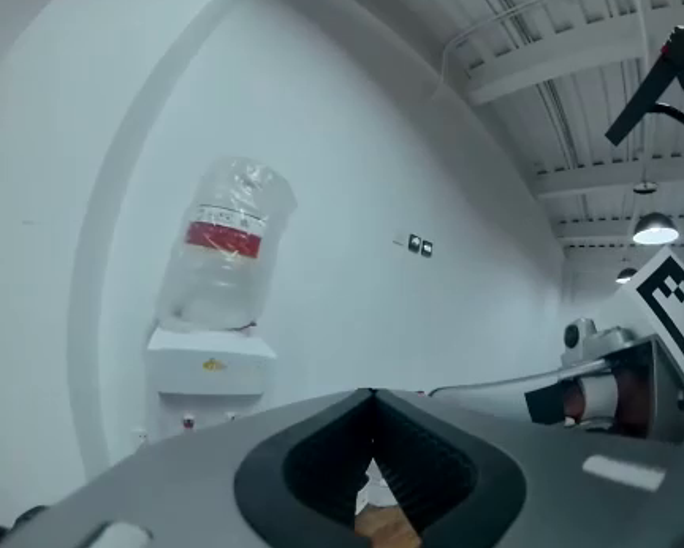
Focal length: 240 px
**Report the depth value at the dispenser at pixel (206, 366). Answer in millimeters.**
Roughly 479 mm.

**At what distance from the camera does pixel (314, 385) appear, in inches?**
38.5 in from the camera.

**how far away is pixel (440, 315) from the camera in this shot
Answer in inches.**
About 55.4 in.

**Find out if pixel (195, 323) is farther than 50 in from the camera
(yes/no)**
no

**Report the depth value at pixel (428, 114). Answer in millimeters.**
Roughly 1361 mm from the viewpoint.

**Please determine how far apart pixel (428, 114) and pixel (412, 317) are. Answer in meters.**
Straight line: 1.326 m.

